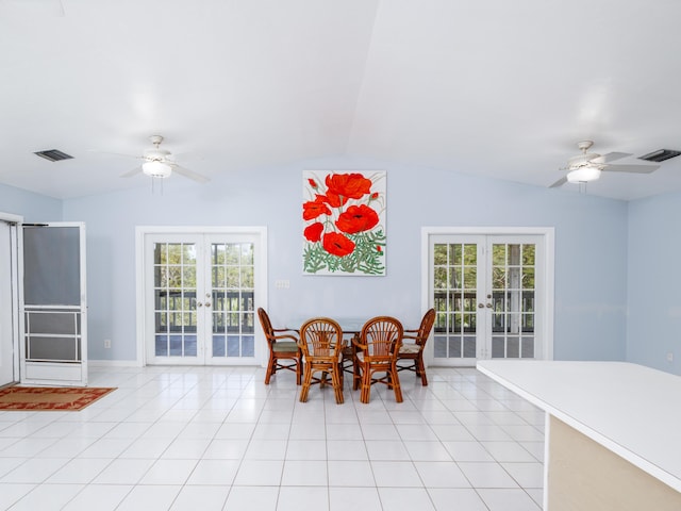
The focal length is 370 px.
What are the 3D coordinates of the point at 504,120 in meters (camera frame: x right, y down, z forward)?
(1.46, -1.19, 3.29)

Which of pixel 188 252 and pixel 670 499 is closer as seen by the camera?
pixel 670 499

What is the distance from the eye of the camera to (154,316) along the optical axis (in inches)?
204

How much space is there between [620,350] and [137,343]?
657 cm

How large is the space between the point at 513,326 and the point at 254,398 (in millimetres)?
3574

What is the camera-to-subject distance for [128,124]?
3207 millimetres

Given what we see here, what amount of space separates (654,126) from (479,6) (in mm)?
2047

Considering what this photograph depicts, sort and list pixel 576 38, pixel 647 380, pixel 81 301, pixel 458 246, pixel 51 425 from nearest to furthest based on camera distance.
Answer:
pixel 647 380 < pixel 576 38 < pixel 51 425 < pixel 81 301 < pixel 458 246

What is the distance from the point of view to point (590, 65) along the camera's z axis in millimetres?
2318

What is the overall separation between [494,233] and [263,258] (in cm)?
316

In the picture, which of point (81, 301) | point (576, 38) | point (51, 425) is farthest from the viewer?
point (81, 301)

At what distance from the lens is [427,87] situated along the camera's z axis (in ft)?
9.61

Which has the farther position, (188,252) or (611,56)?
(188,252)

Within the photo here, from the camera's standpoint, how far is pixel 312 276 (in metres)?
5.02

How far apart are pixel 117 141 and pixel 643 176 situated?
17.9 feet

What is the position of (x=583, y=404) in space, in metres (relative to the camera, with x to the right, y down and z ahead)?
(0.92, 0.56, 1.41)

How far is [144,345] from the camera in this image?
5.11 m

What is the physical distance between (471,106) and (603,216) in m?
3.20

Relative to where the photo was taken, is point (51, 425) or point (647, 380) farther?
point (51, 425)

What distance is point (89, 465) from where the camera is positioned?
2.61 meters

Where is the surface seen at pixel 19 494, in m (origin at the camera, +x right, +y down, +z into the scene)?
(-1.98, 1.47, 2.29)

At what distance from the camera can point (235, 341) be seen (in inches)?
205

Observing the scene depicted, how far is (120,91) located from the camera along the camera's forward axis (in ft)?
8.76
